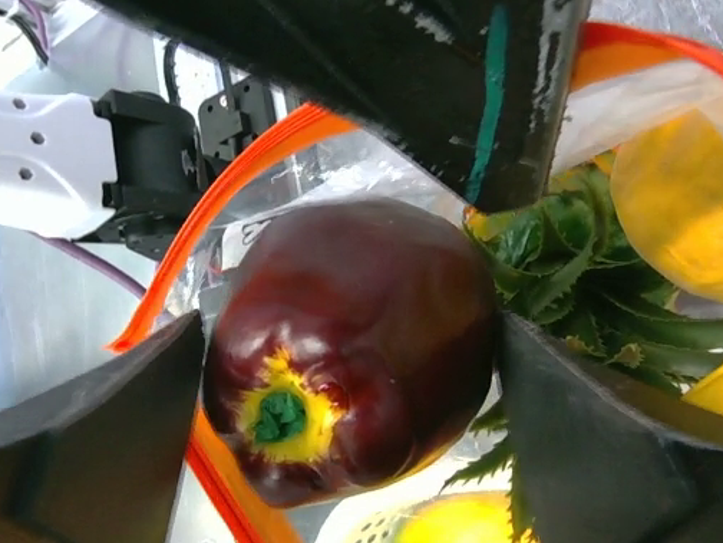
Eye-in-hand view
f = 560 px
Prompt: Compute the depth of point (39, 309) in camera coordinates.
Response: 585 mm

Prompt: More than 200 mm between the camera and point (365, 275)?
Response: no

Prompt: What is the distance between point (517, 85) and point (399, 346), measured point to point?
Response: 61 mm

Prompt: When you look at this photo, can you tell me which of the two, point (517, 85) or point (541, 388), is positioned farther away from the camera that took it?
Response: point (541, 388)

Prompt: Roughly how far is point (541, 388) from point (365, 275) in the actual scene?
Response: 43 mm

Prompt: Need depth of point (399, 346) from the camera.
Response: 115 mm

